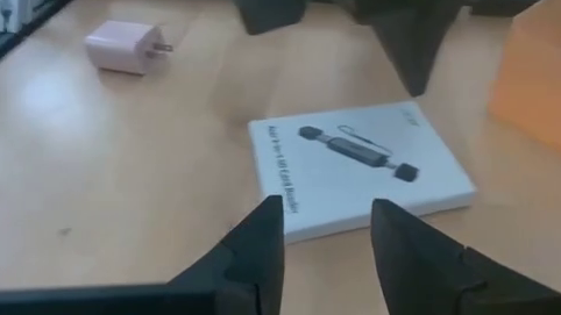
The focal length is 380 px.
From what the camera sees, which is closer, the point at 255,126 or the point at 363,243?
the point at 363,243

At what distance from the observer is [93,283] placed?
0.619 feet

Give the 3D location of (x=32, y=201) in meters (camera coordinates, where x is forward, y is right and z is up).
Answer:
(0.224, -0.141, -0.025)

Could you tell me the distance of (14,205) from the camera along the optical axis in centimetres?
22.3

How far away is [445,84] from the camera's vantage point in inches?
11.64

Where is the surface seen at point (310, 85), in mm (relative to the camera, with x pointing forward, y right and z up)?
(296, 23, 56)

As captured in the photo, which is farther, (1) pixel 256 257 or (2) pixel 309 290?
(2) pixel 309 290

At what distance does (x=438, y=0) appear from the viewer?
0.185 meters

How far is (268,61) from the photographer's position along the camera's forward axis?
1.055 feet

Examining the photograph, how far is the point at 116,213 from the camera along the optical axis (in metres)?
0.217

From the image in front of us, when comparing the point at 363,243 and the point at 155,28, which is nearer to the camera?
the point at 363,243

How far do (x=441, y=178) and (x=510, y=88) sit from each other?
9.7cm

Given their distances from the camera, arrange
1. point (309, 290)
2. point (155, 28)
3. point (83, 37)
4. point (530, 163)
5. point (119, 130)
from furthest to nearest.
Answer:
point (83, 37), point (155, 28), point (119, 130), point (530, 163), point (309, 290)

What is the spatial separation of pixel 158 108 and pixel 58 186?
3.27 inches

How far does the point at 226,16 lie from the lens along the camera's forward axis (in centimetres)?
37.7

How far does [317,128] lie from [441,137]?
0.293 feet

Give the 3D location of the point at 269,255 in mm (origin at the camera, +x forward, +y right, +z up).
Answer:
(72, -2, -18)

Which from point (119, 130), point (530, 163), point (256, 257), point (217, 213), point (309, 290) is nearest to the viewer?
point (256, 257)

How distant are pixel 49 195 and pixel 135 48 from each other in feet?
0.412

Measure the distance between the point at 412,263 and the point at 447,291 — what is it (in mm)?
14

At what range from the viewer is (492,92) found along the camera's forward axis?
0.260 m

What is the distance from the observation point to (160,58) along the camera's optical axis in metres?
0.317

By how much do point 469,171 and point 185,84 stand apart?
0.214 m
